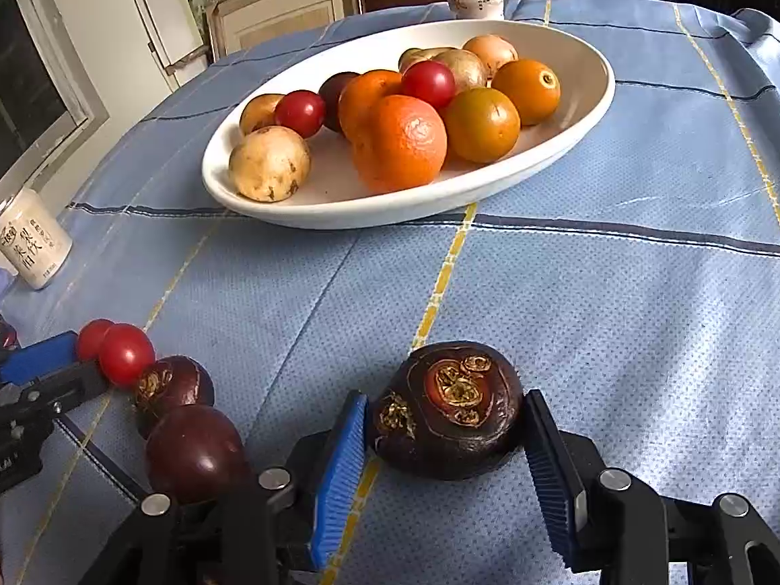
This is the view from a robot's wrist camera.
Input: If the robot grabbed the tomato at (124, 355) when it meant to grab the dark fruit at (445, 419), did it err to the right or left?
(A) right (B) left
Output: (B)
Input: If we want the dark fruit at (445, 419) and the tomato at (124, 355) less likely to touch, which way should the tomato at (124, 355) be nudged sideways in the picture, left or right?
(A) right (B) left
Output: (B)
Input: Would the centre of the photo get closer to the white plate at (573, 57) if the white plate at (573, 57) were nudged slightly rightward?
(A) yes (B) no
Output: (B)
